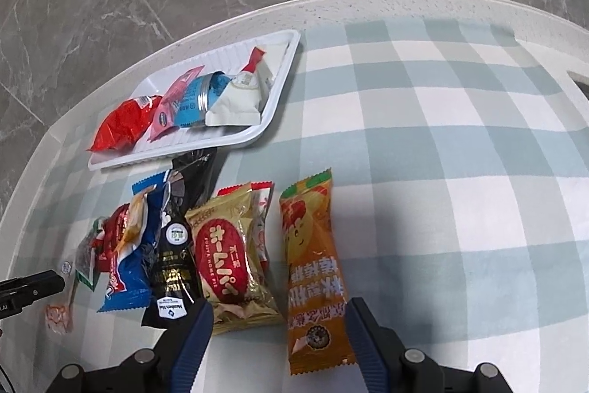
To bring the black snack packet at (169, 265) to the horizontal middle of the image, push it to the right.
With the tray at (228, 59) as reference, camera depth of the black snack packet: closer.
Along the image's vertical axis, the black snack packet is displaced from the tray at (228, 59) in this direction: down.
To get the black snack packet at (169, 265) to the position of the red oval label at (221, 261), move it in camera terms 1.5in to the right, 0.2in up and 0.5in back.
